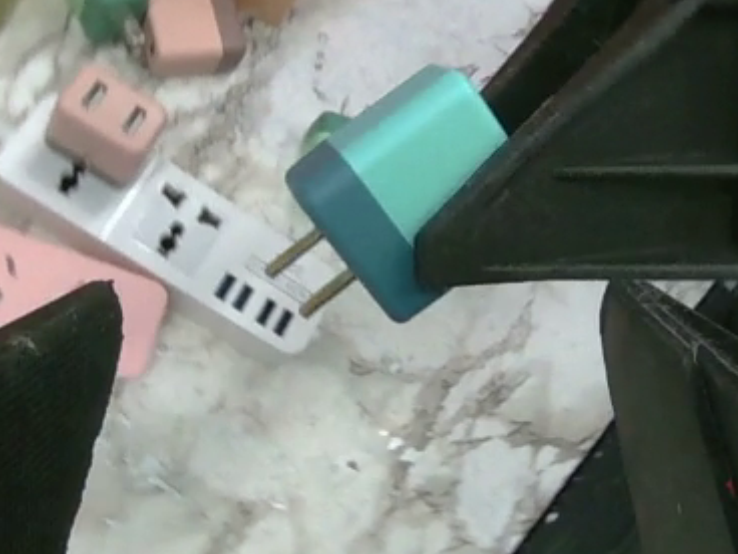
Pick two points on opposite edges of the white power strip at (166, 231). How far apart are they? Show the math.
Real size ~ 14.6 cm
Endpoints: (10, 138), (298, 310)
Size in pixels = sqrt((298 - 10)**2 + (310 - 138)**2) = 335 px
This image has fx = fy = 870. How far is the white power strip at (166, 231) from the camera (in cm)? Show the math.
Depth = focal length * real size / size in pixels = 870 * 14.6 / 335 = 37.9 cm
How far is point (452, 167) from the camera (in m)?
0.19
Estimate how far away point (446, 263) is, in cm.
18.5
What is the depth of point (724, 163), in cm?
19.0
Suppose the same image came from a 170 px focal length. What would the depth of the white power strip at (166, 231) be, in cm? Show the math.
Depth = focal length * real size / size in pixels = 170 * 14.6 / 335 = 7.4 cm
